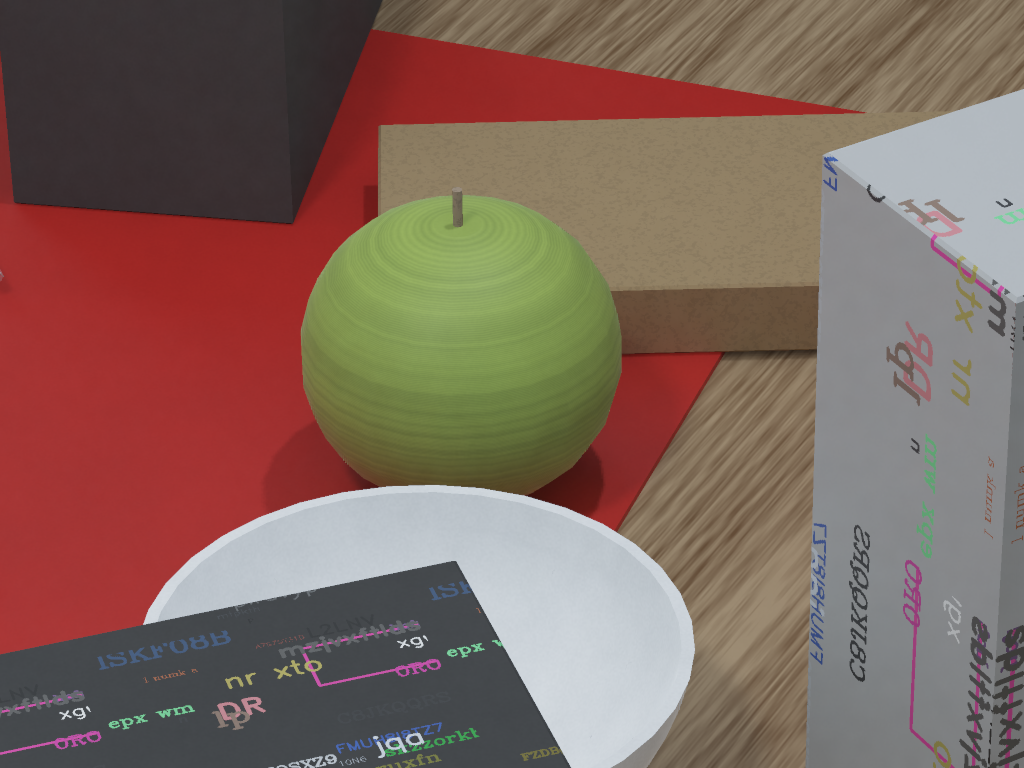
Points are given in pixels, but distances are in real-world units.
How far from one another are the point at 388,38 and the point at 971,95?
177 millimetres

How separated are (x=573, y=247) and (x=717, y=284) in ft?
0.255

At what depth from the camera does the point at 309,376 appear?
1110 millimetres

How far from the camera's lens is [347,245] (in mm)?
1113

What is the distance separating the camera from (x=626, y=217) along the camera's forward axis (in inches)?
47.51

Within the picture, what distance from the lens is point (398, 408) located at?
1.087m

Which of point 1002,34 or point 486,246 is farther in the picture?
point 1002,34

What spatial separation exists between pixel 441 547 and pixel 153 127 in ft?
0.730

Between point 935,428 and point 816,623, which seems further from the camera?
point 816,623

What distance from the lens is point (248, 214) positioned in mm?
1248

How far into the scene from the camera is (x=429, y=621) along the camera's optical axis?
0.765 meters

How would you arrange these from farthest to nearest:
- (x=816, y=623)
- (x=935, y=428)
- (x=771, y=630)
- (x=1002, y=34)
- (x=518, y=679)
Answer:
(x=1002, y=34)
(x=771, y=630)
(x=816, y=623)
(x=935, y=428)
(x=518, y=679)

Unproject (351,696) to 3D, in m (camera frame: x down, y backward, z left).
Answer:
(0.053, -0.748, 0.027)

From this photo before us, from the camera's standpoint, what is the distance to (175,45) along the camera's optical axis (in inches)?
48.07

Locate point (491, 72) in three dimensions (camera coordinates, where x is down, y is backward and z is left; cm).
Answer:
(-9.3, -131.9, 0.6)

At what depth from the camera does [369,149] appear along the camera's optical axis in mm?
1282

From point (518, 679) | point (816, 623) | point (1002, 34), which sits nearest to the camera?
point (518, 679)

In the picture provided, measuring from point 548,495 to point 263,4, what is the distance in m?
0.171

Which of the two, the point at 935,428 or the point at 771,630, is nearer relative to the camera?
the point at 935,428

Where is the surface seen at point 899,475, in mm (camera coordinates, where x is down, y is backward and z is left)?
(19, -923, -81)

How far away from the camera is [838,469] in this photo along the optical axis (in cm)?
94.6

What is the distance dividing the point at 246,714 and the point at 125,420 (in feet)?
1.405

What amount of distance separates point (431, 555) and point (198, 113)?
0.708ft
